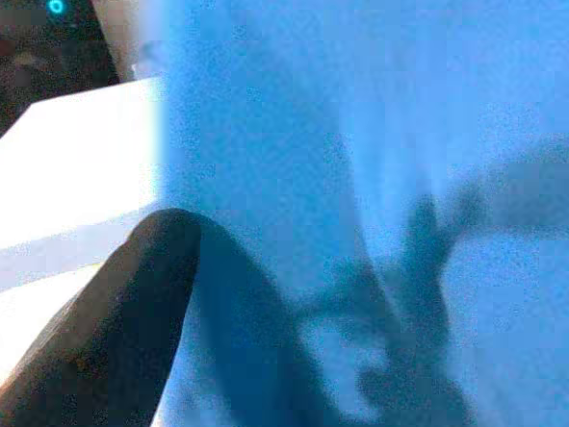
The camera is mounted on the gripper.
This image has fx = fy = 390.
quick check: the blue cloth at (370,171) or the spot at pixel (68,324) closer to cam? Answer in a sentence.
That's the spot at pixel (68,324).
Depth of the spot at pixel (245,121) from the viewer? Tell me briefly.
Depth: 0.096 meters.
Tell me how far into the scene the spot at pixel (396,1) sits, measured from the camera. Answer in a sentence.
That's 0.090 meters.
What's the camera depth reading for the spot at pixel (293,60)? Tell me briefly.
Roughly 0.096 meters.
